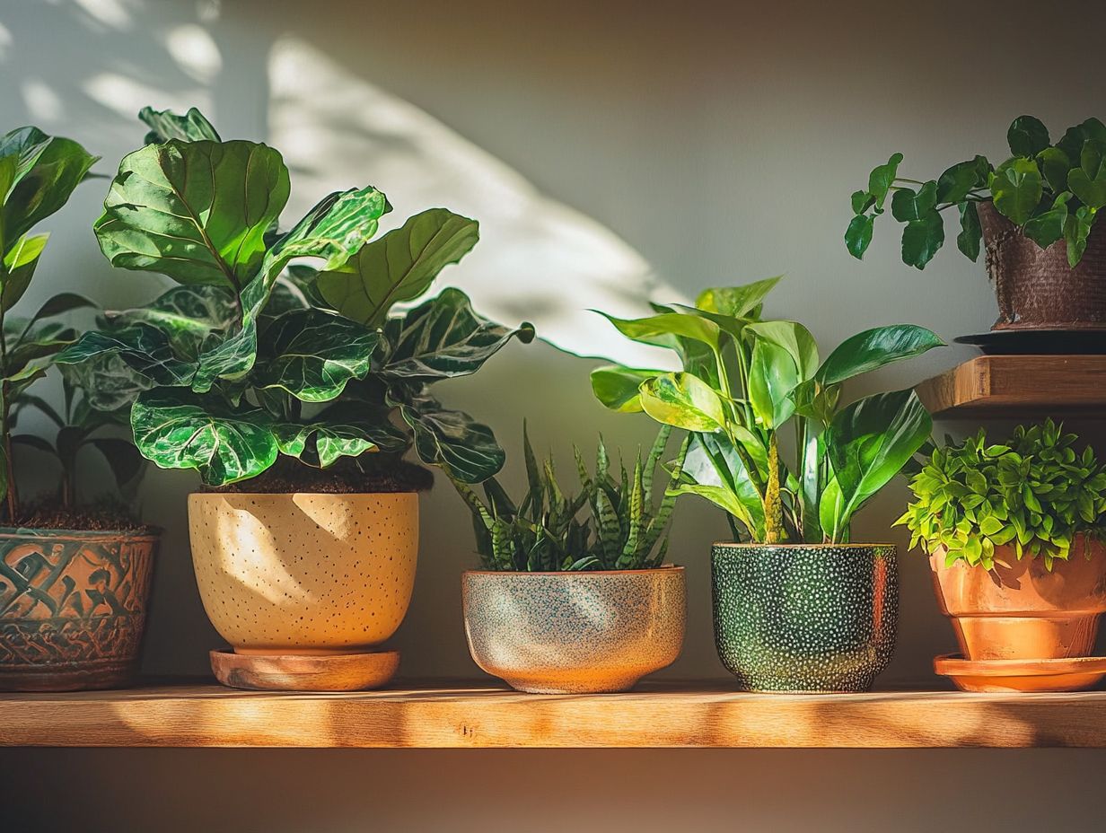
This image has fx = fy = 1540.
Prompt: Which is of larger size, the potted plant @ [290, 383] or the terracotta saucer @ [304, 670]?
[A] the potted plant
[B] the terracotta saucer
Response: A

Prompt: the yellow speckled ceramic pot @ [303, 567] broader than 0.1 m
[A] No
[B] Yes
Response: B

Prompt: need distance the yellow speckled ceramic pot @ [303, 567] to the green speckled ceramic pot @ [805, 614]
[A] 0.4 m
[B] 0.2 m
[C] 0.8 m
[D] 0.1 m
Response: A

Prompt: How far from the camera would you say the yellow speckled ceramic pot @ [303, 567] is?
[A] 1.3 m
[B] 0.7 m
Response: A

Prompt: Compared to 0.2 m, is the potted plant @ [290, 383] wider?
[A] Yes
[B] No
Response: A

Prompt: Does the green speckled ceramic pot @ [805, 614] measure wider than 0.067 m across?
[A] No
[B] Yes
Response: B

